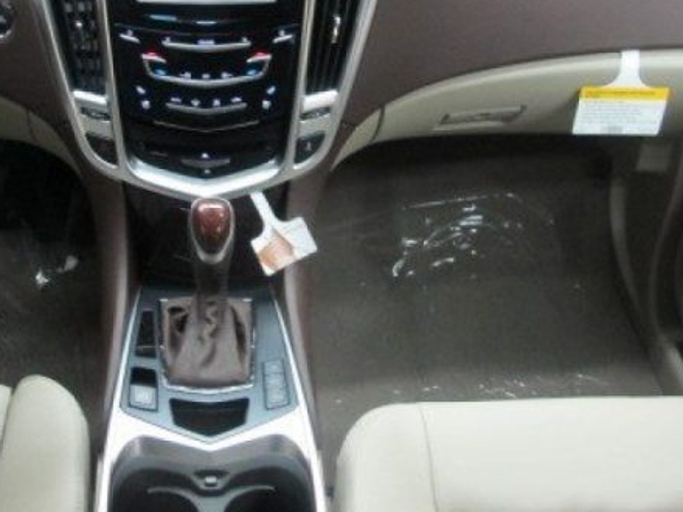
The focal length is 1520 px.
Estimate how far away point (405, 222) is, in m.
2.02
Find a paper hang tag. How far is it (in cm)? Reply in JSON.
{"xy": [621, 104], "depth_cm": 166.6}
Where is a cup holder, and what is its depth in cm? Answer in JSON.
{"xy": [210, 491], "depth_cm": 149.5}
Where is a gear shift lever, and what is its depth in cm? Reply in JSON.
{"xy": [210, 311], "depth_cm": 163.1}
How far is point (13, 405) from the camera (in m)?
1.43
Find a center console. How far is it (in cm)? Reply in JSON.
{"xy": [190, 135], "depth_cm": 154.4}
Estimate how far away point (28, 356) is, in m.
1.89
